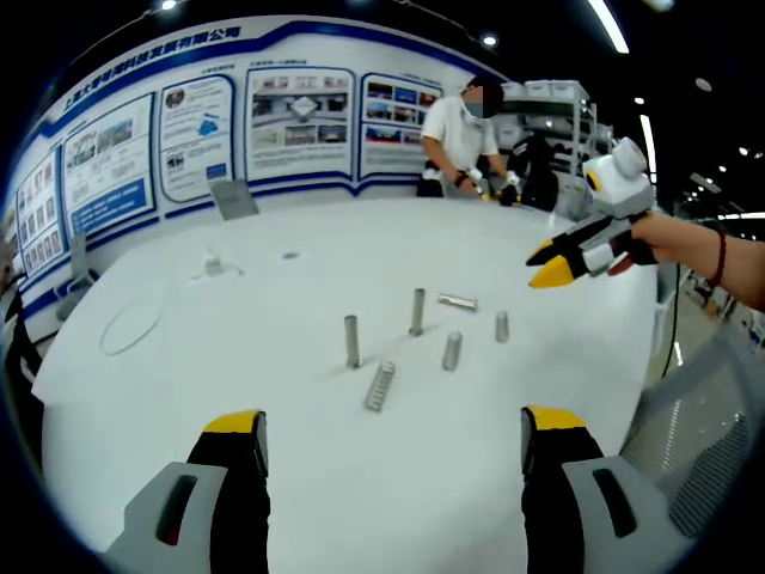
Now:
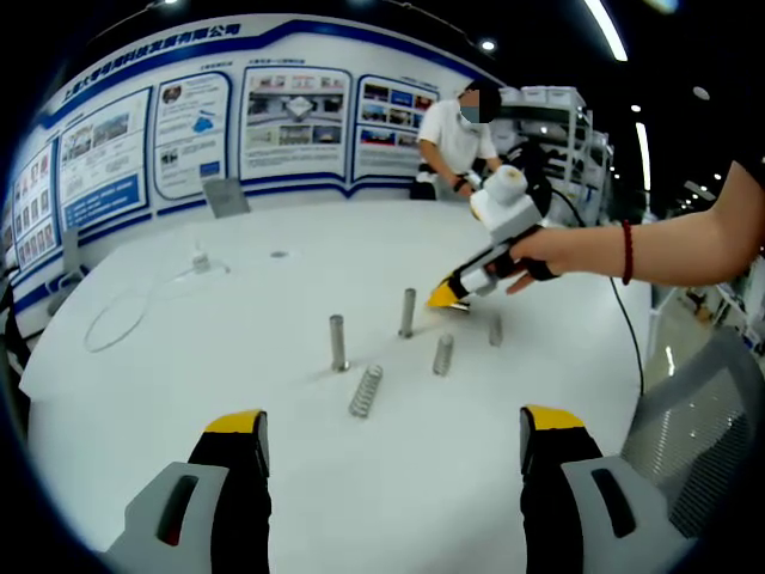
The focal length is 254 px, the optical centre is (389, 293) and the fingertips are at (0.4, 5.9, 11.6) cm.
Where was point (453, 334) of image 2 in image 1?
[461, 331]
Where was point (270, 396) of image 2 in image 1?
[282, 395]
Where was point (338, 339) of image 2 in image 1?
[353, 337]
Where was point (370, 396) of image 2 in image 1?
[383, 391]
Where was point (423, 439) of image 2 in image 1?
[433, 432]
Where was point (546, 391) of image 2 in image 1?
[552, 387]
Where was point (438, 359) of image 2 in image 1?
[447, 355]
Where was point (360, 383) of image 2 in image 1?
[373, 379]
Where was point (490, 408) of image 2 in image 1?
[495, 404]
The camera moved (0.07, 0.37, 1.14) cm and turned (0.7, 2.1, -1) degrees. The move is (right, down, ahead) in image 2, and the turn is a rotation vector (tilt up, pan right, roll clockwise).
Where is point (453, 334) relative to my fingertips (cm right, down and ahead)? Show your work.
Match in image 1: (461, 331)
Lens distortion: small
With the camera's turn undone = (461, 331) rotated by (-0.7, -2.1, 1) degrees = (450, 335)
Disparity in x = 450 - 453 = -3 px, too small to triangulate
Estimated depth ≈ 29.6 cm
Right of the camera ≈ 7.7 cm
Down from the camera ≈ 4.9 cm
From the fingertips = (right, down, depth) - fingertips = (7.7, 4.9, 29.6) - (0.4, 5.9, 11.6) = (7.3, -1.0, 18.0) cm
Between the fingers? no
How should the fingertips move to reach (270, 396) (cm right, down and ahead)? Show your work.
Match in image 1: (282, 395)
Lens distortion: too large to triangulate
Estimated depth ≈ 19.3 cm
Right of the camera ≈ -10.5 cm
Down from the camera ≈ 9.1 cm
From the fingertips = (right, down, depth) - fingertips = (-10.5, 9.1, 19.3) - (0.4, 5.9, 11.6) = (-10.9, 3.2, 7.7) cm
Between the fingers? no
